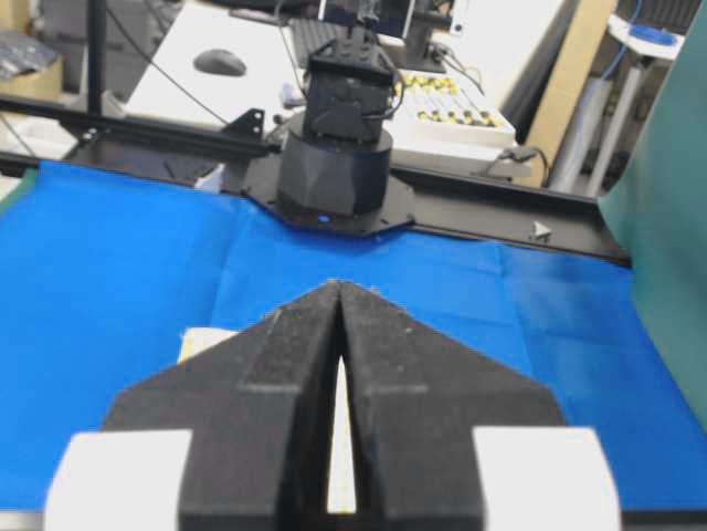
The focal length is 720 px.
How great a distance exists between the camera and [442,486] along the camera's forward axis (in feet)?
0.253

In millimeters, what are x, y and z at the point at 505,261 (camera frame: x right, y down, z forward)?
(175, -16, 803)

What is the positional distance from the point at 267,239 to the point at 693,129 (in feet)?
1.360

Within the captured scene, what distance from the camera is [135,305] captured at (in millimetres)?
620

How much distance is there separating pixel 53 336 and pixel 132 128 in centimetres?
41.8

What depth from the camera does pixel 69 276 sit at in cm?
63.9

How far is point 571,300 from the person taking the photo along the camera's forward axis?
2.477 feet

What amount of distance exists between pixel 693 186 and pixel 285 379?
61.6 centimetres

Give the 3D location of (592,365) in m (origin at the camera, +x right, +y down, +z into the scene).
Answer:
(0.224, 0.083, 0.661)

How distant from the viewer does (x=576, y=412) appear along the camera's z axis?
0.600 meters

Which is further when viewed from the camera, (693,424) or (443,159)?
(443,159)

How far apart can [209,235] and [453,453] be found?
683 millimetres

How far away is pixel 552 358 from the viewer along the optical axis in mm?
660

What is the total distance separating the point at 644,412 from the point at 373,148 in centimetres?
36.2

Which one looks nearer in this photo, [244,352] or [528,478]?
[528,478]

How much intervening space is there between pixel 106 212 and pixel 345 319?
66.9 centimetres

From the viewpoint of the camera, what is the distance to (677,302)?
0.664 metres

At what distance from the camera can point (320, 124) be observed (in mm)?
722

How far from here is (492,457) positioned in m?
0.078

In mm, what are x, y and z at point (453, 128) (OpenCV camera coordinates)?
(159, -223, 1091)

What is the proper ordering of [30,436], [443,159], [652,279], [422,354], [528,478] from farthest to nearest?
[443,159] > [652,279] > [30,436] > [422,354] > [528,478]

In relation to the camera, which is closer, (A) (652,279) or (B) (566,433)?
(B) (566,433)

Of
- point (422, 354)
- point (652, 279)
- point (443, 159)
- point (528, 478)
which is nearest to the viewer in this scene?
point (528, 478)
